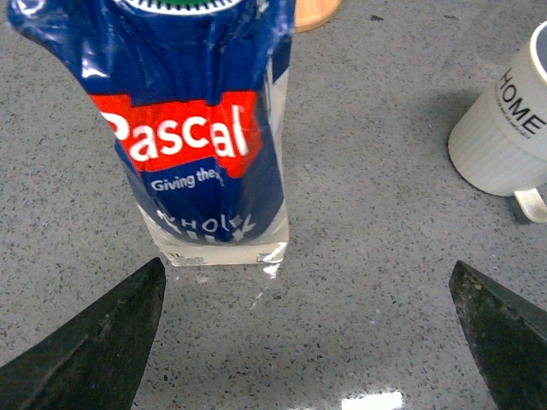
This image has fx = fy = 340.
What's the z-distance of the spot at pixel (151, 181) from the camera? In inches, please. 3.2 in
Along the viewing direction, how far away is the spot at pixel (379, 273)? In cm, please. 23.0 cm
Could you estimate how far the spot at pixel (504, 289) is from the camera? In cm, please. 8.6 cm
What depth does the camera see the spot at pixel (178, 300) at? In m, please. 0.213 m
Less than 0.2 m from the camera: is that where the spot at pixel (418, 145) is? No
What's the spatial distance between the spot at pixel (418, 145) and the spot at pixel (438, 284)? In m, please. 0.113 m
